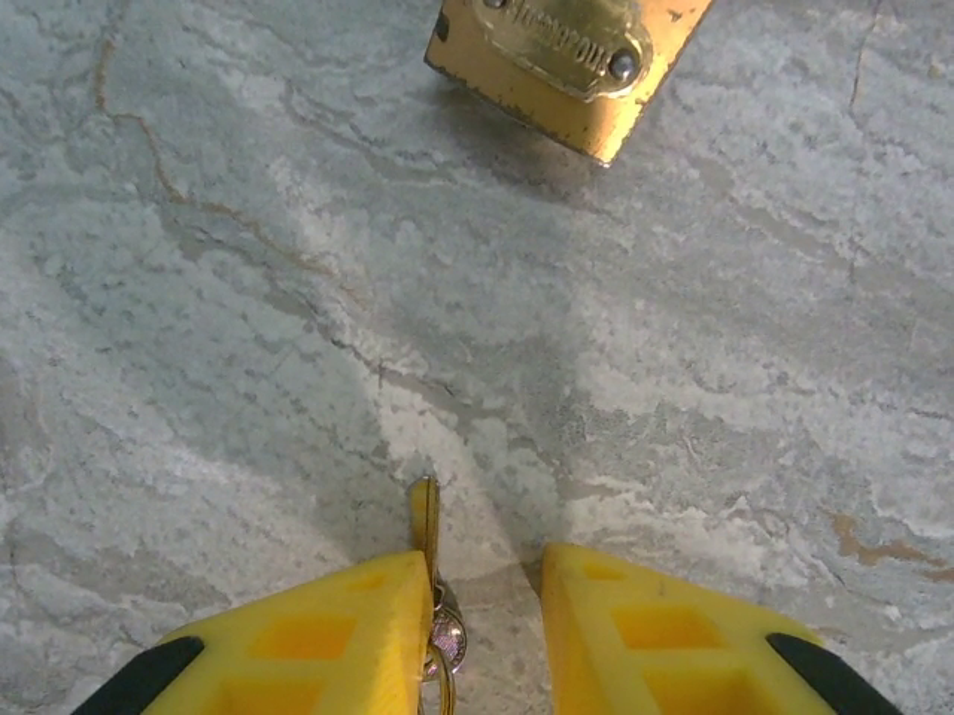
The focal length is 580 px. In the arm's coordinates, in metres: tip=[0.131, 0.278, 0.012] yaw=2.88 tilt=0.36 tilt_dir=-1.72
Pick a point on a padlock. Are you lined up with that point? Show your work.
Padlock: at (559, 60)
Spot straight below the gripper: (485, 574)
Offset right in the picture ≈ 0.011 m
Offset up in the picture ≈ 0.073 m
Picture right, in the arm's axes = (cos(yaw), sin(yaw)) = (cos(2.88), sin(2.88)) = (-0.966, 0.259)
Picture up, in the arm's axes = (-sin(yaw), cos(yaw)) = (-0.259, -0.966)
Move = offset right · picture right + offset up · picture up = 0.011 · (-0.966, 0.259) + 0.073 · (-0.259, -0.966) = (-0.030, -0.068) m
Goal = tip + move = (0.131, 0.278) + (-0.030, -0.068) = (0.101, 0.210) m
Length of the move = √((-0.030)² + (-0.068)²) = 0.074 m
Lined up (within 0.02 m)? 0.074 ≥ 0.02, so no
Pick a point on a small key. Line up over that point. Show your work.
Small key: at (425, 514)
Spot straight below the gripper: (485, 574)
Offset right in the picture ≈ -0.009 m
Offset up in the picture ≈ 0.010 m
Picture right, in the arm's axes = (cos(yaw), sin(yaw)) = (cos(2.88), sin(2.88)) = (-0.966, 0.259)
Picture up, in the arm's axes = (-sin(yaw), cos(yaw)) = (-0.259, -0.966)
Move = offset right · picture right + offset up · picture up = -0.009 · (-0.966, 0.259) + 0.010 · (-0.259, -0.966) = (0.006, -0.012) m
Goal = tip + move = (0.131, 0.278) + (0.006, -0.012) = (0.137, 0.266) m
Length of the move = √(0.006² + (-0.012)²) = 0.013 m
Lined up before moving (within 0.02 m)? 0.013 < 0.02, so yes
